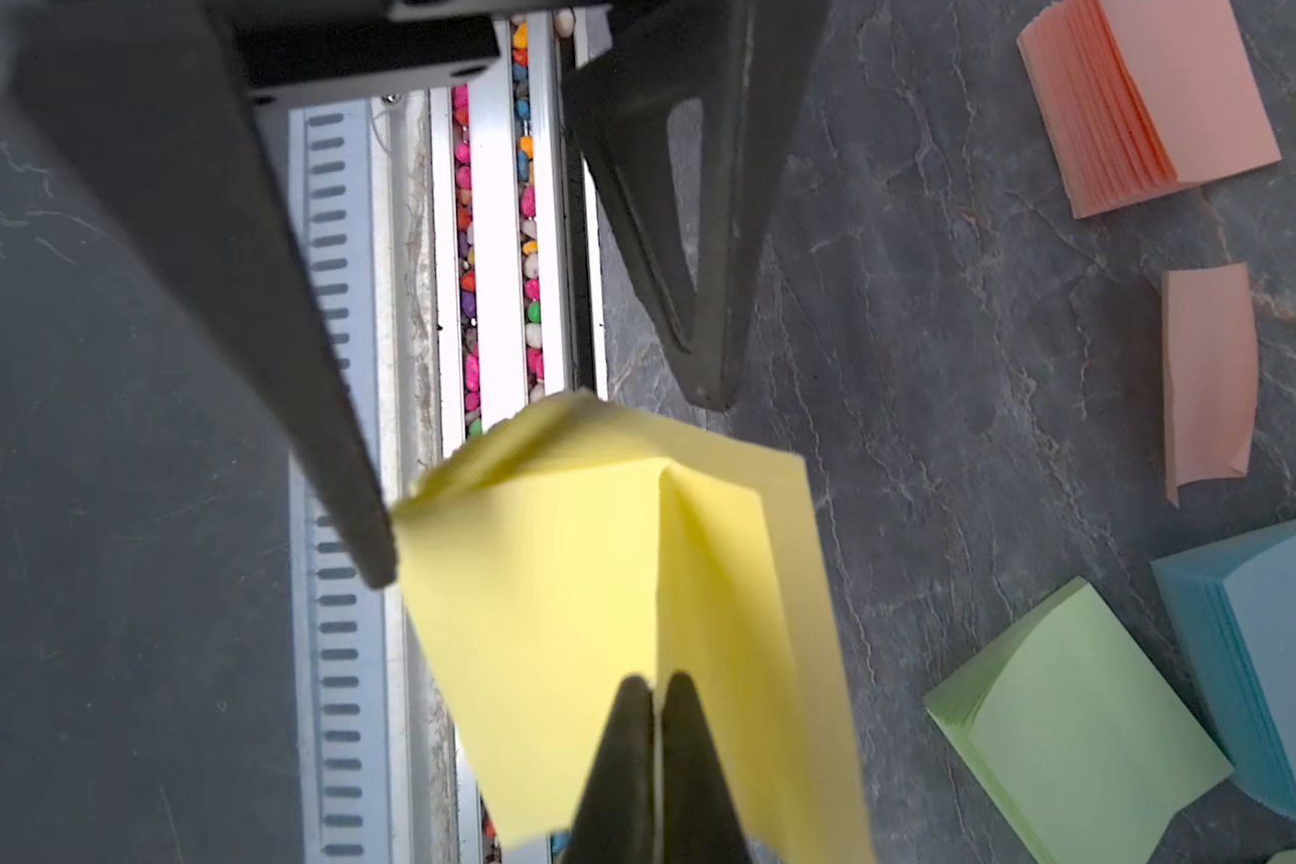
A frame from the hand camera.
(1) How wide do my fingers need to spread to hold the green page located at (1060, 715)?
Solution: 0.076 metres, roughly.
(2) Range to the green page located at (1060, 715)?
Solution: Estimated at 0.251 metres.
